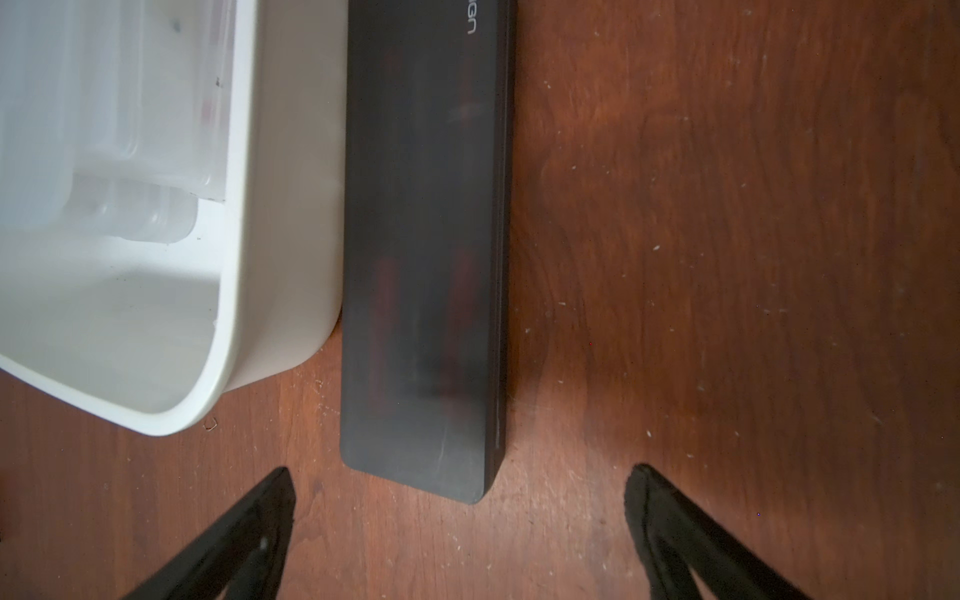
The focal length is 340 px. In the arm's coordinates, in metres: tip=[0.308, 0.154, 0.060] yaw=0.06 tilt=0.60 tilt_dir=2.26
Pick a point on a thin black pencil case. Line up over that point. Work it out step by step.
Thin black pencil case: pixel (423, 249)
Going straight down, the gripper lands at: (493, 447)
Gap right in the image ≈ -0.029 m
Gap up in the image ≈ 0.067 m
Image right, in the arm's axes = (cos(yaw), sin(yaw)) = (cos(0.06), sin(0.06)) = (0.998, 0.060)
Image up, in the arm's axes = (-sin(yaw), cos(yaw)) = (-0.060, 0.998)
Move = gap right · image right + gap up · image up = -0.029 · (0.998, 0.060) + 0.067 · (-0.060, 0.998) = (-0.033, 0.065) m
Target = tip + move = (0.308, 0.154) + (-0.033, 0.065) = (0.275, 0.219) m
Length of the move = √((-0.033)² + 0.065²) = 0.073 m
Lined up before the move (within 0.02 m)? 0.073 ≥ 0.02, so no
